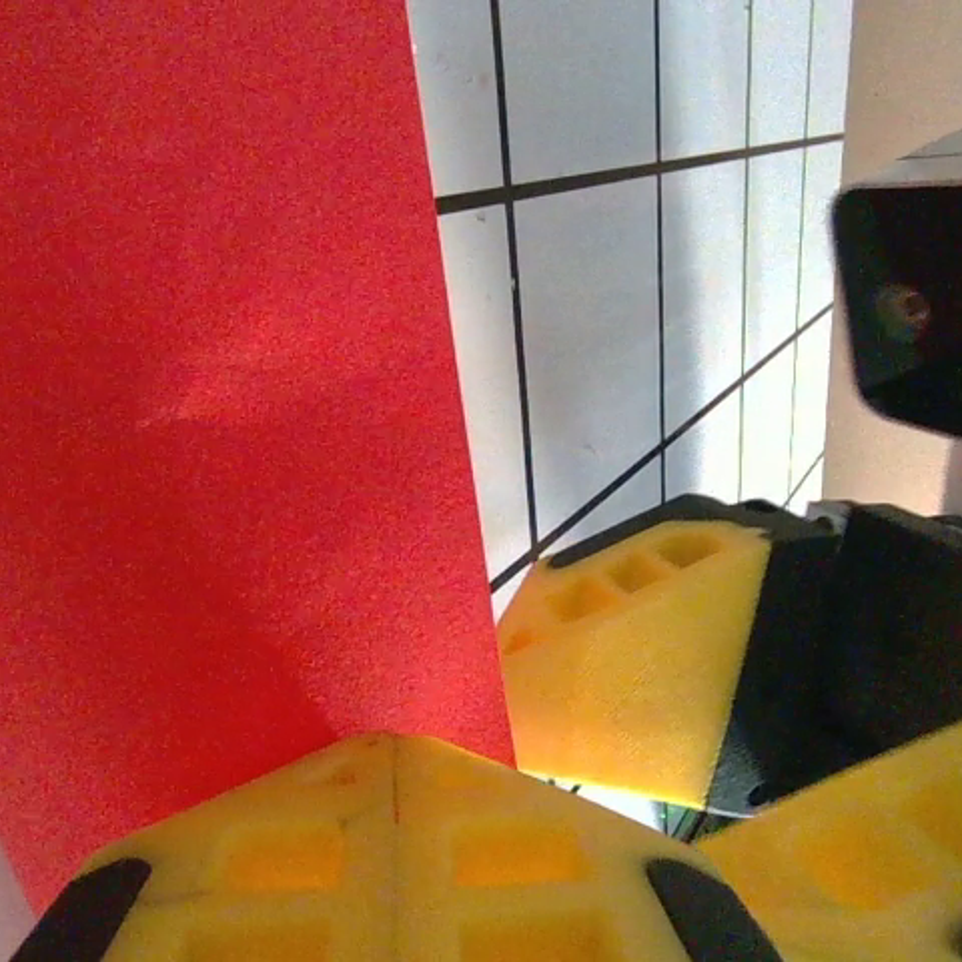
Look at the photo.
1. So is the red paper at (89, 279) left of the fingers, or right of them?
left
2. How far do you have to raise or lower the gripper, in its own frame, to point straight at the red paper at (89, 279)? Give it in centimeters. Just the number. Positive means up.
5.5
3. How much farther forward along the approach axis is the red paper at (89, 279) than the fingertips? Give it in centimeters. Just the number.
1.6
